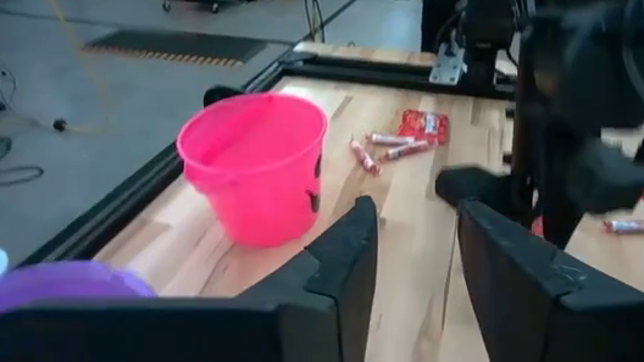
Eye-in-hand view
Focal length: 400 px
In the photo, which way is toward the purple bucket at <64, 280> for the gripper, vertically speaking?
down
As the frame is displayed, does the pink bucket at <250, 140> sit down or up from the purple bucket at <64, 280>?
up
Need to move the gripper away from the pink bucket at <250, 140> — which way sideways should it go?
right
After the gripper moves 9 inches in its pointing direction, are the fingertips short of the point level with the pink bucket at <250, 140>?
yes
